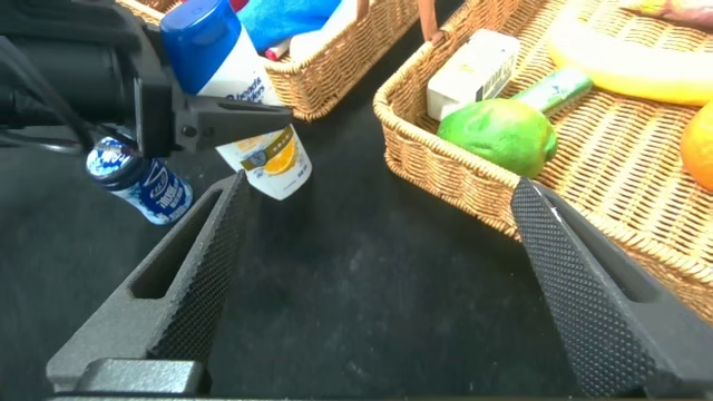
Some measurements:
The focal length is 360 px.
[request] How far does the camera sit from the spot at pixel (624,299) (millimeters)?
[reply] Depth: 72 mm.
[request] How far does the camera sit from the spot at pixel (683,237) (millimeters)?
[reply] Depth: 238 mm.
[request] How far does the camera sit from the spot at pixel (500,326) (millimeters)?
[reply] Depth: 237 mm.
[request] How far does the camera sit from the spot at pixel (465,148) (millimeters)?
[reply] Depth: 246 mm.
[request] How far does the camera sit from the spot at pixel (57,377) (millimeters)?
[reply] Depth: 64 mm.
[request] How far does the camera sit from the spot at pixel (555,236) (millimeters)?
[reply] Depth: 94 mm.
